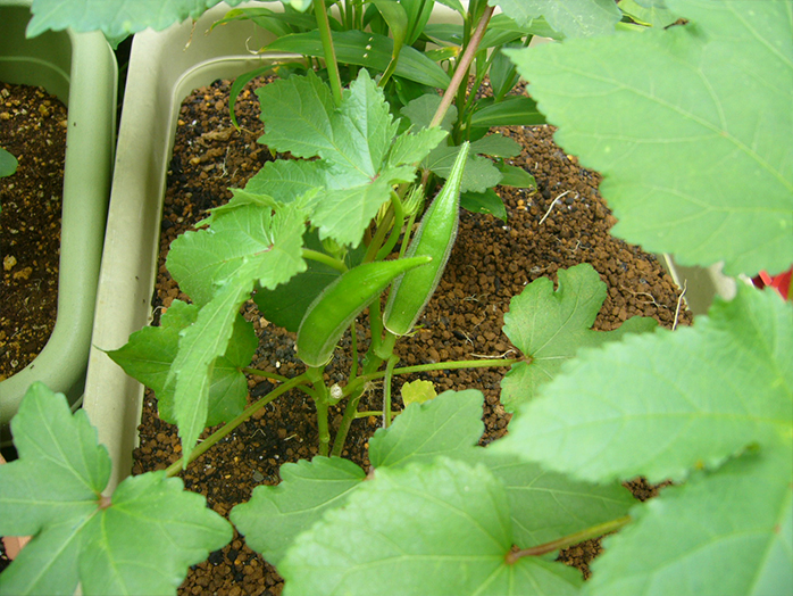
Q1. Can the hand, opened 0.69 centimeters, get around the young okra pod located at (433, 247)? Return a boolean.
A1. False

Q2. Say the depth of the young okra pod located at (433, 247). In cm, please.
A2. From the lens, the young okra pod located at (433, 247) is about 34.4 centimeters away.

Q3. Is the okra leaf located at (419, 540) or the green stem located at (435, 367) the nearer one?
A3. From the camera's viewpoint, the closer of the okra leaf located at (419, 540) and the green stem located at (435, 367) is the okra leaf.

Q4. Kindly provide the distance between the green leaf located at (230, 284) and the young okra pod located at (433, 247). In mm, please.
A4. The distance of the green leaf located at (230, 284) from the young okra pod located at (433, 247) is about 97 millimeters.

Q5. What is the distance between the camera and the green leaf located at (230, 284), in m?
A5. In camera coordinates, the green leaf located at (230, 284) has a depth of 0.281 meters.

